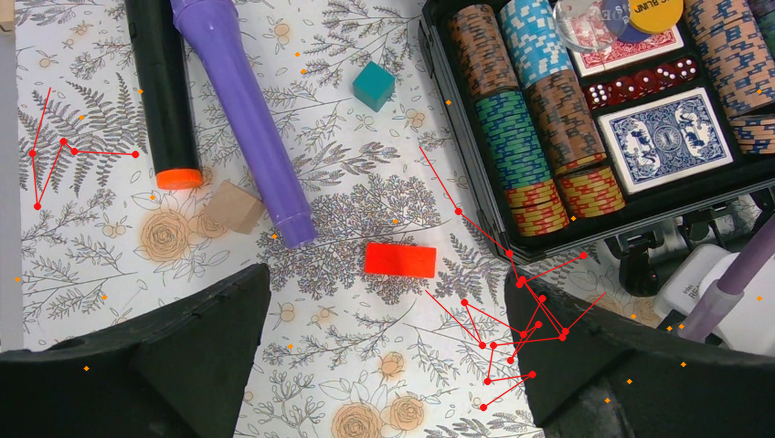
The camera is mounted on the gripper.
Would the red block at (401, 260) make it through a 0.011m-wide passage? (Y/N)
N
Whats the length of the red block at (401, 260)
Around 0.055m
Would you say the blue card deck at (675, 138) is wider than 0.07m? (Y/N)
Y
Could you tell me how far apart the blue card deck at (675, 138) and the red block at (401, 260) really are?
Around 0.240m
